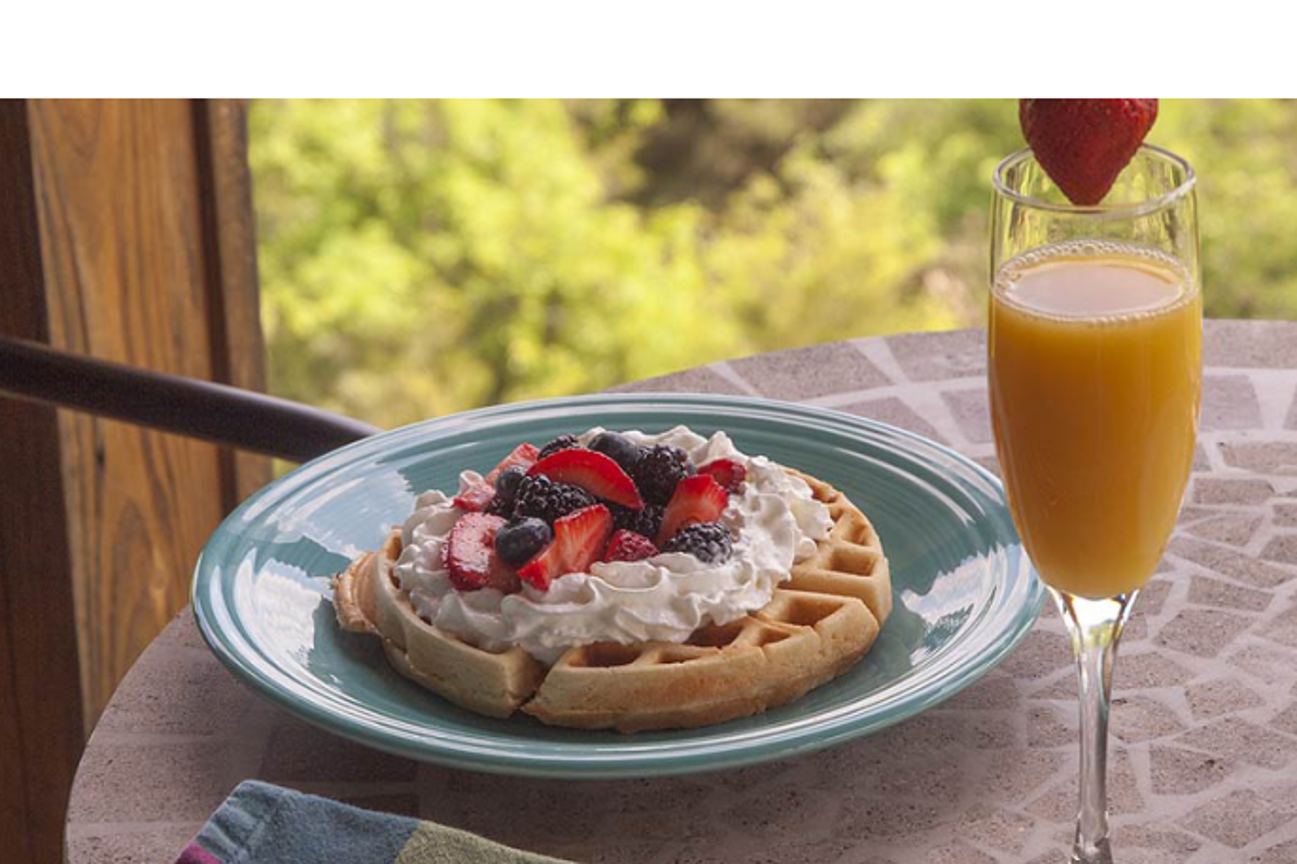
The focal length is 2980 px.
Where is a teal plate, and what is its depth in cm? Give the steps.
Location: (405, 719)
Edge pixels: (195, 600), (1029, 571)
Apparent size = √((1029 − 195)² + (600 − 571)²) = 835 px
Physical size ≈ 27.8 cm
Depth = focal length × physical size ÷ apparent size = 2980 × 27.8 ÷ 835 = 99.2 cm
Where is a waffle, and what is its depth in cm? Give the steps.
Location: (653, 670)
Edge pixels: (346, 628), (883, 621)
Apparent size = √((883 − 346)² + (628 − 621)²) = 537 px
Physical size ≈ 16.6 cm
Depth = focal length × physical size ÷ apparent size = 2980 × 16.6 ÷ 537 = 92.1 cm
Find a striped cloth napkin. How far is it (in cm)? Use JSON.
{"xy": [358, 849], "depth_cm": 83.4}
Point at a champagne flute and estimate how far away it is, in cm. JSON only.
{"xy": [1095, 418], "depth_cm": 81.3}
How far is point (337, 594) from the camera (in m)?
0.99
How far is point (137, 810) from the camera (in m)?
0.91
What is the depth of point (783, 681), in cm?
91.3
